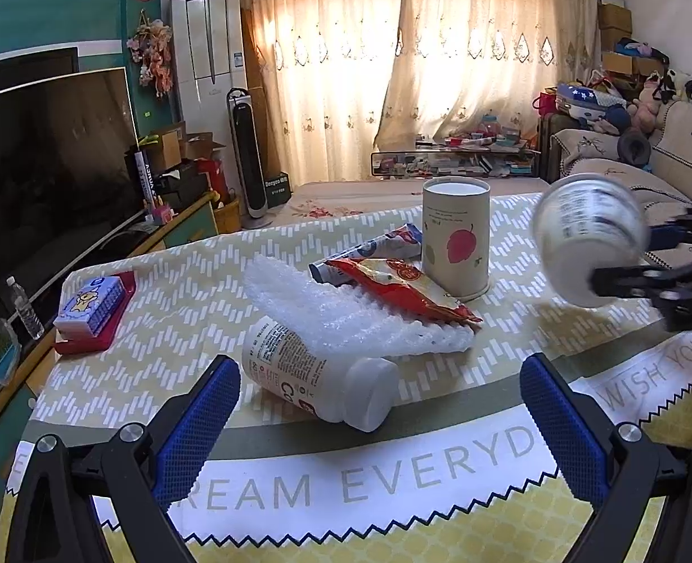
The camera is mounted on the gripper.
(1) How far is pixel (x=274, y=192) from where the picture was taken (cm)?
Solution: 245.9
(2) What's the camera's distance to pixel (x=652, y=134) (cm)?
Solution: 140.3
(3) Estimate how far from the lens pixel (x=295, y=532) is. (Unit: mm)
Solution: 131
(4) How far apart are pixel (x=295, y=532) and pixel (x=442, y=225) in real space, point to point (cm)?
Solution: 22.8
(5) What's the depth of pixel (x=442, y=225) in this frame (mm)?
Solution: 256
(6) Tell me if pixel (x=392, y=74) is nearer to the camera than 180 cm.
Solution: No
